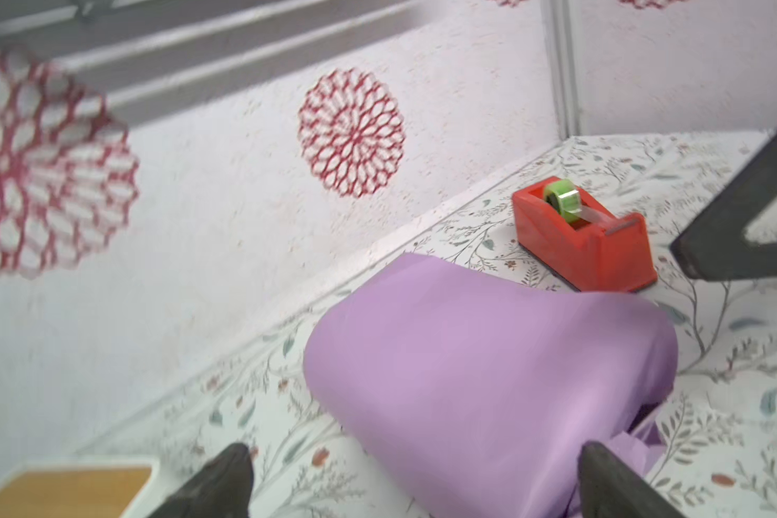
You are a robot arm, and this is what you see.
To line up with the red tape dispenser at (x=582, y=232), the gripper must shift right.
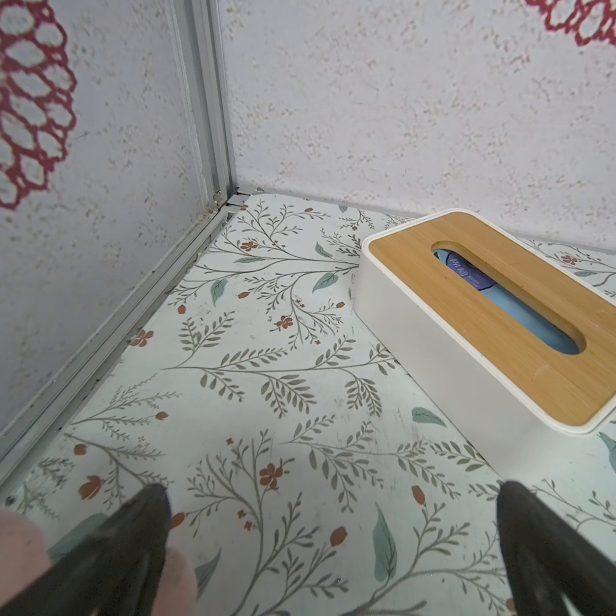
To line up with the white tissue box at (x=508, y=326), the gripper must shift right.
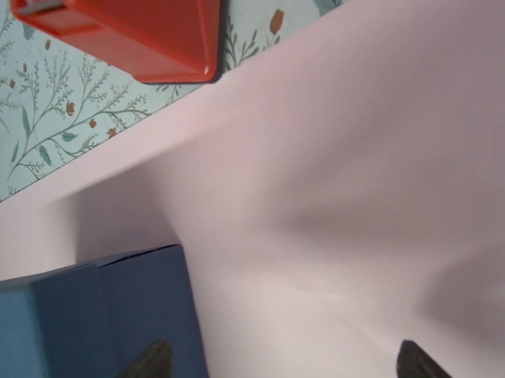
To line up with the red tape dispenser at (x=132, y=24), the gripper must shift left.
